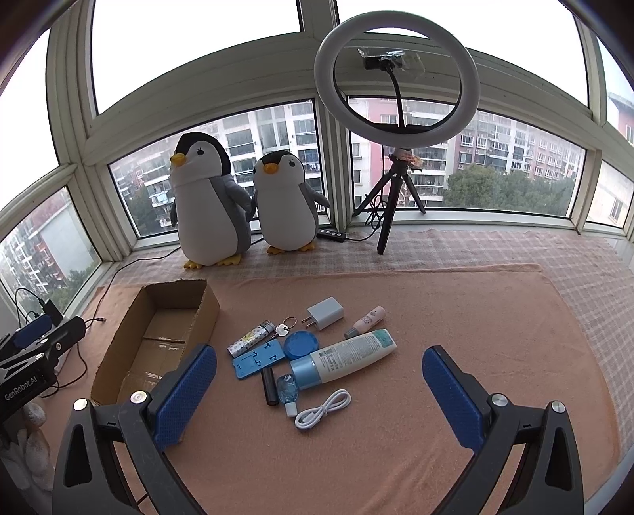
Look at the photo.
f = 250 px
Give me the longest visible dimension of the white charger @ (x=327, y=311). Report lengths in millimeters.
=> Best guess, 63 mm.
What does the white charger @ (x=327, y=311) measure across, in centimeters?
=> Best guess: 3.9 cm.
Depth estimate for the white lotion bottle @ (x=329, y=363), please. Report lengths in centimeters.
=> That's 29.3 cm.
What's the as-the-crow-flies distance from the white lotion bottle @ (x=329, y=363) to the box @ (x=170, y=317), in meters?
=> Best guess: 0.320 m.
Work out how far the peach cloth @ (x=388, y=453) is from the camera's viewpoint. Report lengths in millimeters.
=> Roughly 219 mm from the viewpoint.
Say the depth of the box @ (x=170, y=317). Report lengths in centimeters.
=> That's 40.7 cm.
